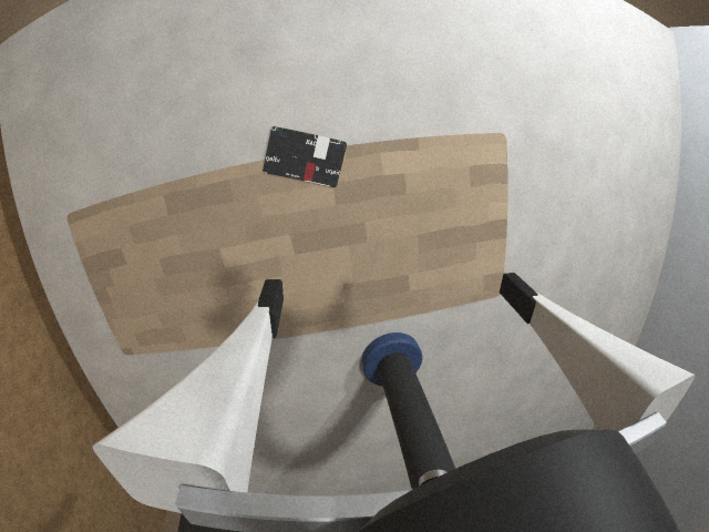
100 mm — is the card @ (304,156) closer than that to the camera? Nope.
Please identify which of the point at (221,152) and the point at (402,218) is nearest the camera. The point at (221,152).
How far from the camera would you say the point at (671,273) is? 512 mm.
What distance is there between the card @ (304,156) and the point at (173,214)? 171 mm.
